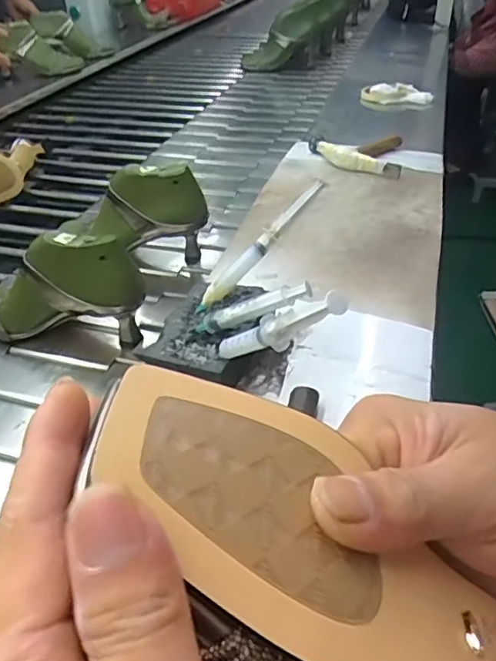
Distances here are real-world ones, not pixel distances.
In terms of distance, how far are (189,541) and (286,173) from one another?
0.783 metres

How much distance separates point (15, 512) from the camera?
14.3 cm

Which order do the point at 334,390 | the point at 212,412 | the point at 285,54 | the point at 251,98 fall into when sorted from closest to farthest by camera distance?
the point at 212,412, the point at 334,390, the point at 251,98, the point at 285,54

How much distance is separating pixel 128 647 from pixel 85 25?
227.9 cm

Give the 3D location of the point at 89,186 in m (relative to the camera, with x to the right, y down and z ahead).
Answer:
(-0.286, -0.261, 1.012)

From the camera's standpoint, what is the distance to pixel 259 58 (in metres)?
1.655

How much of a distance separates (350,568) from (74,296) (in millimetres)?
479

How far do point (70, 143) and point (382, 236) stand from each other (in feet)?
2.574

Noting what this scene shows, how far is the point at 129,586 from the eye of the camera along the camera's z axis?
0.127m

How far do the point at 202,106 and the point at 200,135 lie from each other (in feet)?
0.663

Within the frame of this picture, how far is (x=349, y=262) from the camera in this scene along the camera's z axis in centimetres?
64.8

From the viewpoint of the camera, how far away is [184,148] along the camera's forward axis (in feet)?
3.809

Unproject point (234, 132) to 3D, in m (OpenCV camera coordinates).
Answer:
(-0.030, -0.434, 1.226)

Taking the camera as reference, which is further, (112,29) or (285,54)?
(112,29)

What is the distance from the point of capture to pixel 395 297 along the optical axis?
591 mm

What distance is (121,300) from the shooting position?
59.1 cm

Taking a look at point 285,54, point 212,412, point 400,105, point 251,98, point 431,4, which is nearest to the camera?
point 212,412

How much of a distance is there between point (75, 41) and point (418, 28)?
110.2 centimetres

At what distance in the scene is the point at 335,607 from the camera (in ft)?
0.529

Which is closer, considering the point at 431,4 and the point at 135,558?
the point at 135,558

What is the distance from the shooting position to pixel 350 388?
1.617 ft

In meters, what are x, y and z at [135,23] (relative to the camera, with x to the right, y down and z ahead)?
(-0.410, -1.115, 2.015)
